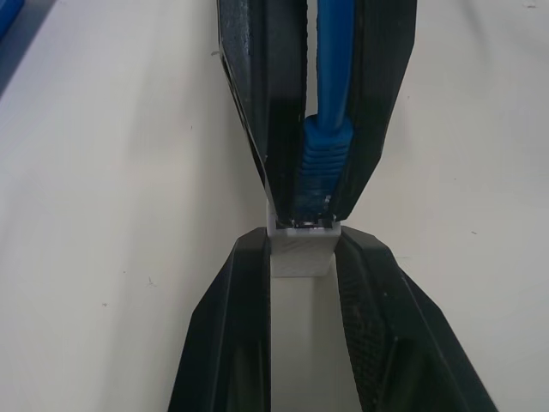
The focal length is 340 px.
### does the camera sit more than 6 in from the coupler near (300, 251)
No.

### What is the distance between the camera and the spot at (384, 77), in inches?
2.4 in.

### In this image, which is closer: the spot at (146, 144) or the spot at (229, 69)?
The spot at (229, 69).

